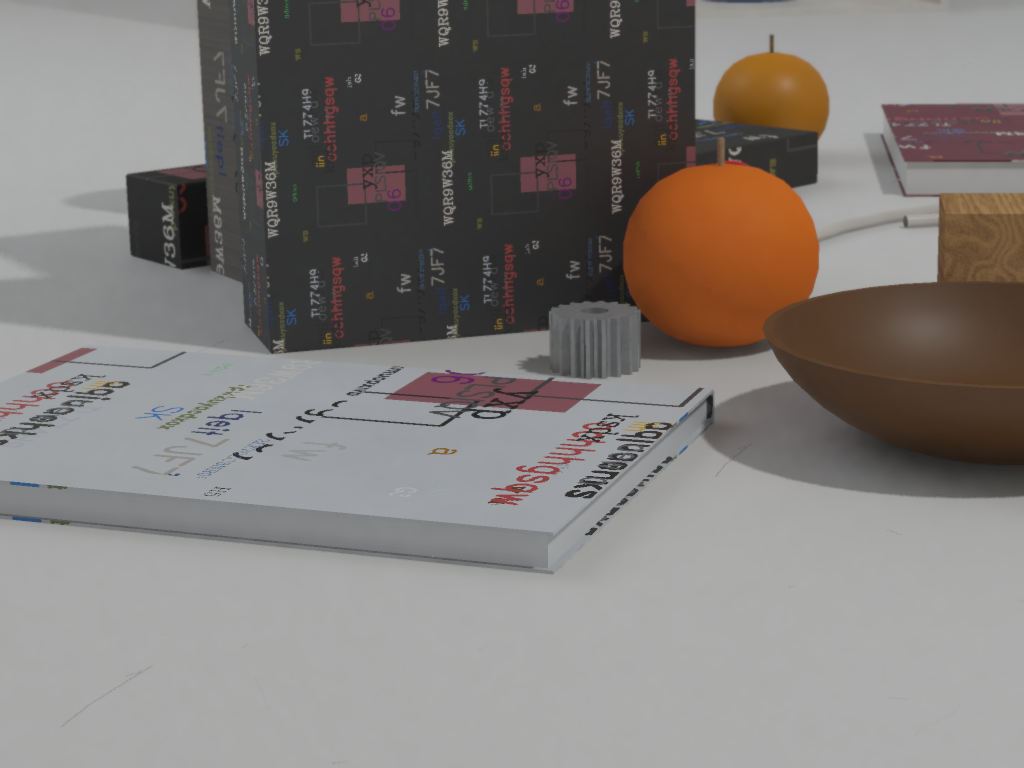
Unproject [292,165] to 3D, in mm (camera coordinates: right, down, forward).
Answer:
(-80, -80, 834)

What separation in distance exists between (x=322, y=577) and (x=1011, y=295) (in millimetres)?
295

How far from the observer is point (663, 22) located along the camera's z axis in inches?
33.93

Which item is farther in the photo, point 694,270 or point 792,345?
point 694,270

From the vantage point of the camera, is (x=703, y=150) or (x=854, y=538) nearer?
(x=854, y=538)

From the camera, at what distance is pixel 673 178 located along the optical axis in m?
0.83

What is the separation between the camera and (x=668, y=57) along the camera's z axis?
866 millimetres

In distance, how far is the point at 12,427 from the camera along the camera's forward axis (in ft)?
2.33

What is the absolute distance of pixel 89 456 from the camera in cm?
67.5

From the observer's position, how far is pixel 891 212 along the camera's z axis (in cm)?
108.3

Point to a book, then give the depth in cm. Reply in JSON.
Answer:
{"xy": [336, 453], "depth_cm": 67.3}

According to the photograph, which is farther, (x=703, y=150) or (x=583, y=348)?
(x=703, y=150)

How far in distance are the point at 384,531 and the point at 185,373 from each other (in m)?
0.18

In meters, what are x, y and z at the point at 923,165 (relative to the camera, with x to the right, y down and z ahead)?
(0.208, -0.110, 1.152)

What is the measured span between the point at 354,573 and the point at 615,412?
13.8 centimetres

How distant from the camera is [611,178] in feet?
2.85

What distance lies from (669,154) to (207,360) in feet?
0.66

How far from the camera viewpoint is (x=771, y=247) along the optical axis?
811 mm
